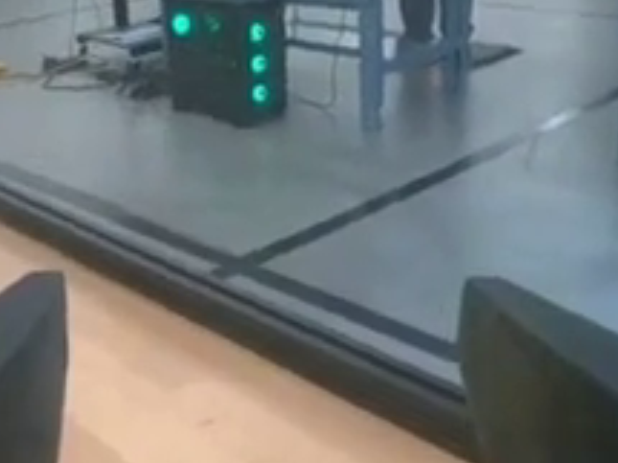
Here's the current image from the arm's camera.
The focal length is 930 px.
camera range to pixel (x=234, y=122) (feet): 11.7
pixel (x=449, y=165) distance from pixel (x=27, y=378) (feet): 10.1
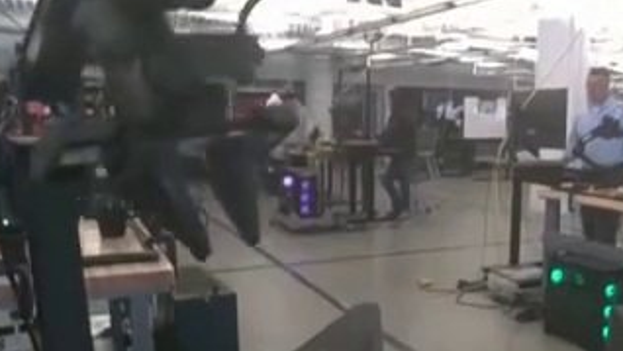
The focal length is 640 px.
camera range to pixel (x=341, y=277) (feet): 15.4
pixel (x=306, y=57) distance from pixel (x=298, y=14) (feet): 1.2
